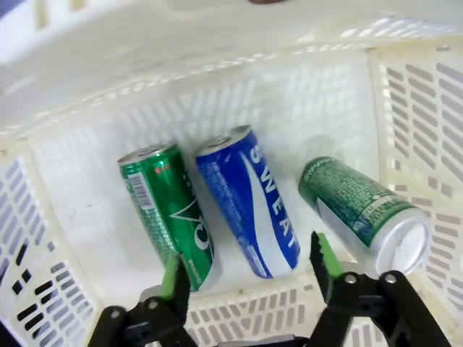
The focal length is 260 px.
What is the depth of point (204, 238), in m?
0.221
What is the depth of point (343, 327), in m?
0.070
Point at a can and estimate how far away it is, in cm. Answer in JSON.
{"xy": [230, 159], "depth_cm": 17.9}
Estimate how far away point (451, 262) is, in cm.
15.4
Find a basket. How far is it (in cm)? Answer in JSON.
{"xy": [357, 79], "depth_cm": 22.1}
